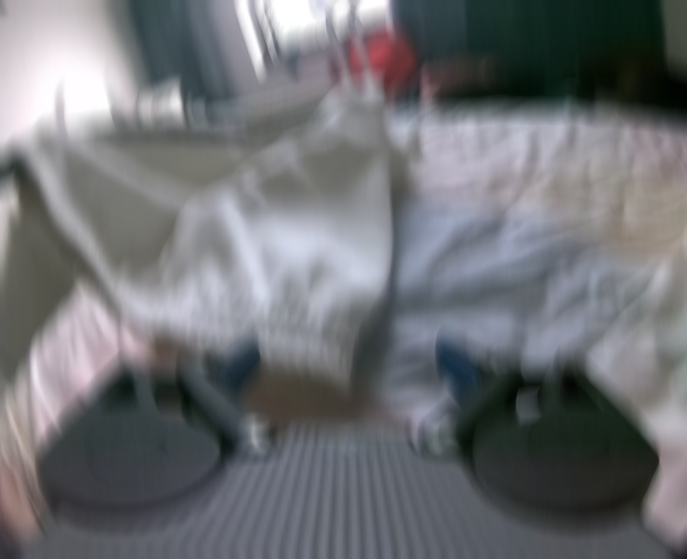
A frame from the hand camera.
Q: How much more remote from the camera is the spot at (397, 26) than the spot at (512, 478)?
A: Approx. 46.5 in.
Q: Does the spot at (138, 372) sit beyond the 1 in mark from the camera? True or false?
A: True.
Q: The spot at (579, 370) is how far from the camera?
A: Approx. 2.8 in.
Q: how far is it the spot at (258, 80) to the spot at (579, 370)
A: Approx. 84.8 in.
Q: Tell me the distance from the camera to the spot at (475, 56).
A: Approx. 48.9 in.
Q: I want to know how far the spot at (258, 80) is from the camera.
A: Approx. 67.3 in.
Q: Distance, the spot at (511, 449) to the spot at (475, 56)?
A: Approx. 68.3 in.
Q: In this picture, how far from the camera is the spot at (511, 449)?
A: Approx. 1.9 in.
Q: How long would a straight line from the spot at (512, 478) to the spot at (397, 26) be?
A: Approx. 67.9 in.
